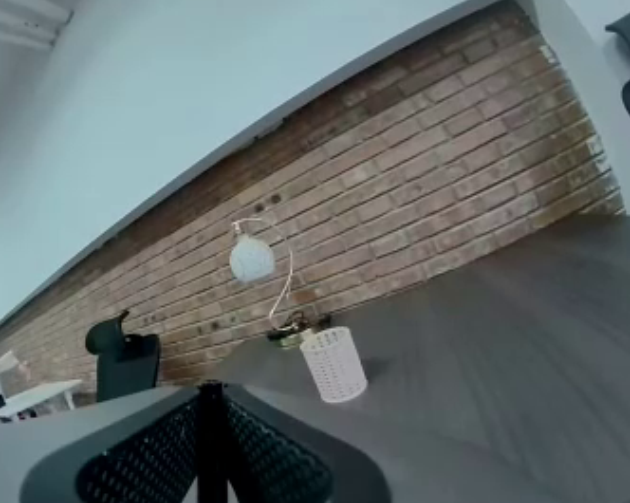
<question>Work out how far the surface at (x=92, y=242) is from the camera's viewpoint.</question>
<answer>107.7 centimetres</answer>
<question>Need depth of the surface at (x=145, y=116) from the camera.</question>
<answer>93.0 centimetres</answer>
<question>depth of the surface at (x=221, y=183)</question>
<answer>103.5 centimetres</answer>
